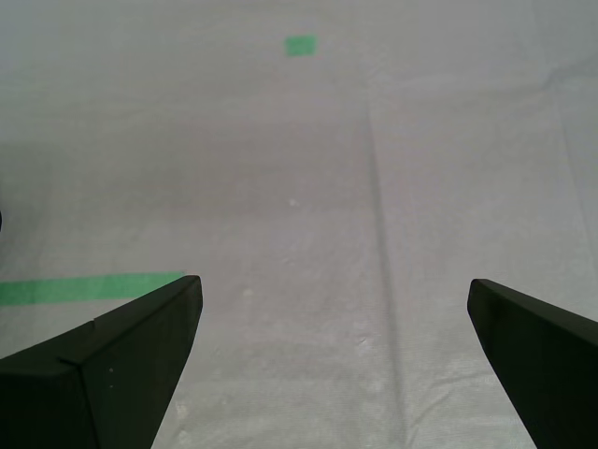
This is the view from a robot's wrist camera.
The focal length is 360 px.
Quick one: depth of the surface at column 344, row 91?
That's 32.3 cm.
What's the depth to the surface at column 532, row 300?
Estimated at 8.8 cm.
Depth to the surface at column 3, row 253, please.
I'd estimate 28.9 cm.
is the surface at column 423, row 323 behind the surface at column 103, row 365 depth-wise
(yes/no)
yes
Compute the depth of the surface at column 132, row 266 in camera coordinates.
Somewhere near 28.7 cm.
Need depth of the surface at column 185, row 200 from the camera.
Maybe 30.0 cm.
